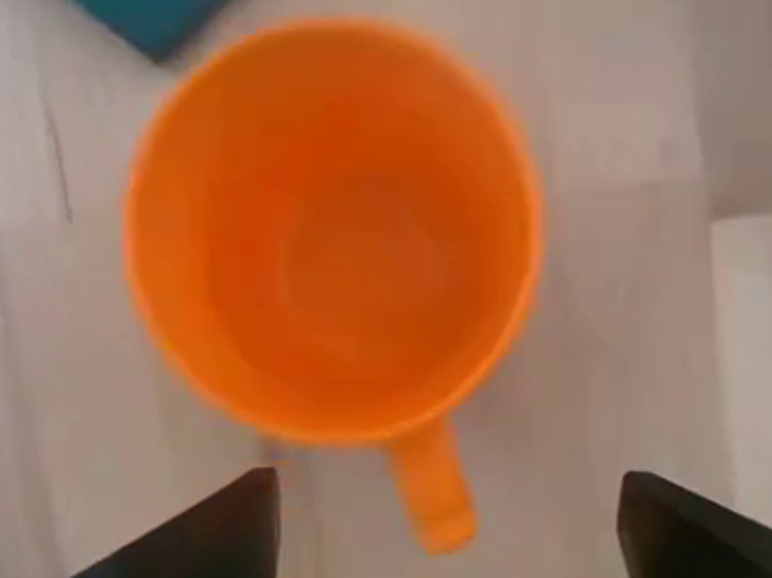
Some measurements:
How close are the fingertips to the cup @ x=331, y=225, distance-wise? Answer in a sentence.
The cup @ x=331, y=225 is located 0.121m from the end effector's fingertips.
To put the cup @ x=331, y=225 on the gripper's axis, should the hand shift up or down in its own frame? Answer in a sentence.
In the gripper frame, pointing straight at the cup @ x=331, y=225 requires the gripper to move up.
